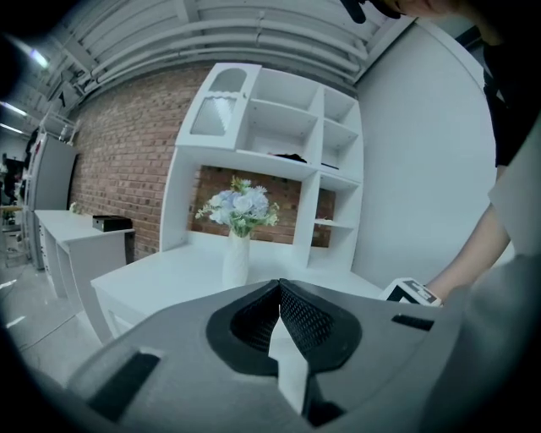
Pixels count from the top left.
Which is nearer to the camera, would you say: the spot at (x=279, y=221) or the spot at (x=317, y=126)? Answer in a sentence.
The spot at (x=317, y=126) is nearer.
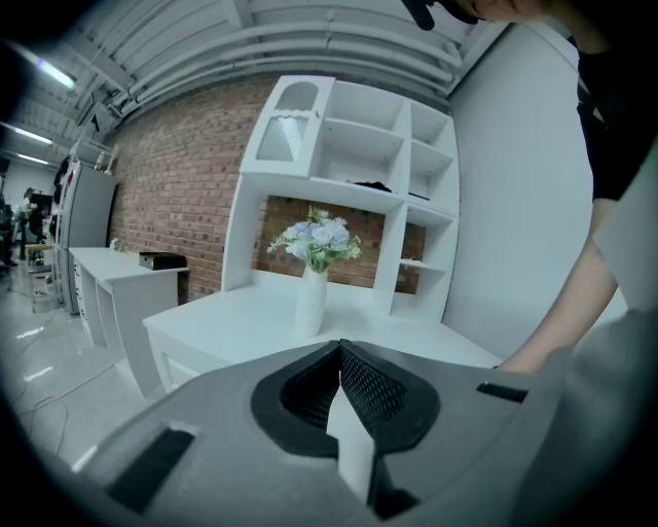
Which is nearer to the camera, would you say: the spot at (x=463, y=183) or the spot at (x=330, y=239)? Answer in a sentence.
The spot at (x=330, y=239) is nearer.
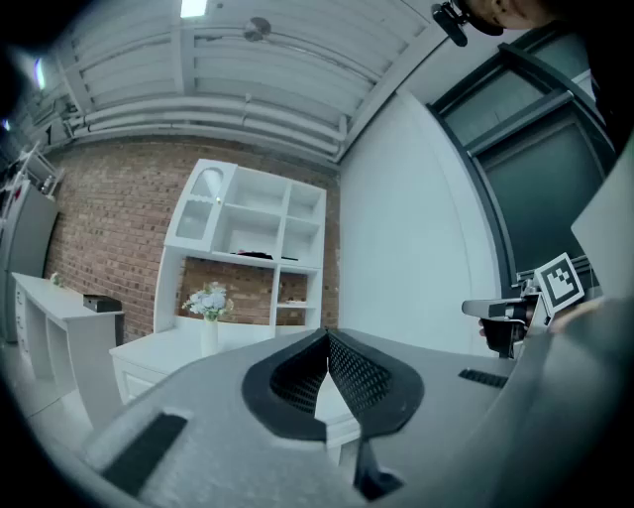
Which is nearer to the camera, would you say: the spot at (x=269, y=169) or the spot at (x=436, y=173)? Answer in a sentence.
The spot at (x=436, y=173) is nearer.
